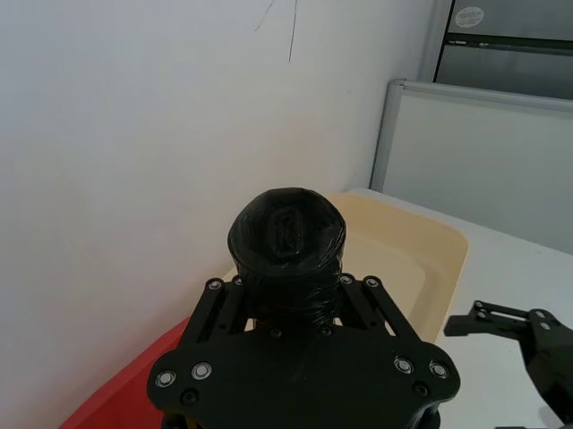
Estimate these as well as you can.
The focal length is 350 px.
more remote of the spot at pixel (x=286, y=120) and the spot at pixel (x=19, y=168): The spot at pixel (x=286, y=120)
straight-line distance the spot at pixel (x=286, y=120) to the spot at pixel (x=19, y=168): 35.0 cm
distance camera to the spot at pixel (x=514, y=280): 59.6 cm
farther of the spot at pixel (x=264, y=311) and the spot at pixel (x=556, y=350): The spot at pixel (x=556, y=350)
